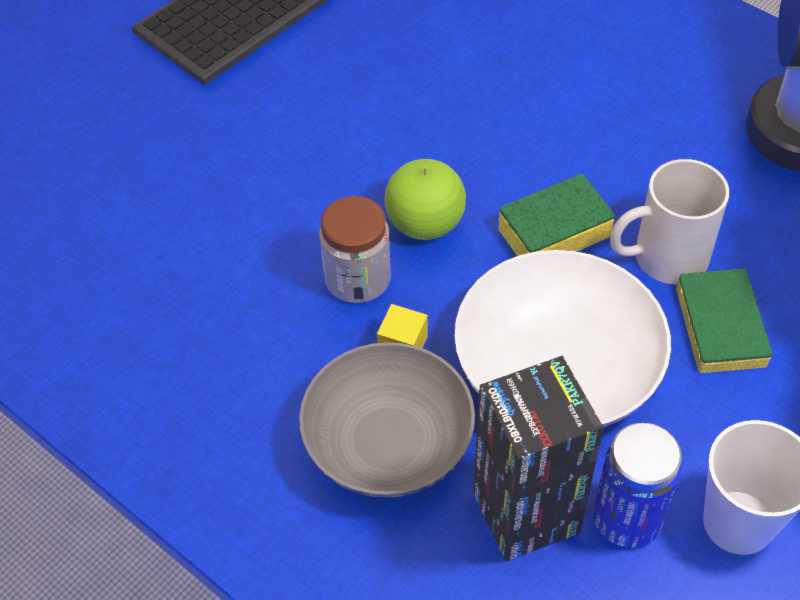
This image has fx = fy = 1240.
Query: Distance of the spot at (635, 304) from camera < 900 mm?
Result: No.
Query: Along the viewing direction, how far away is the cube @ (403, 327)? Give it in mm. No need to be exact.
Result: 1179 mm.
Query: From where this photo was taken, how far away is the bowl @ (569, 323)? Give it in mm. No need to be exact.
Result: 1217 mm.
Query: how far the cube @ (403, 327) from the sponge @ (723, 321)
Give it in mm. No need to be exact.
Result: 307 mm.
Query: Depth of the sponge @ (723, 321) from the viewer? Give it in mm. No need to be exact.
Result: 1191 mm.
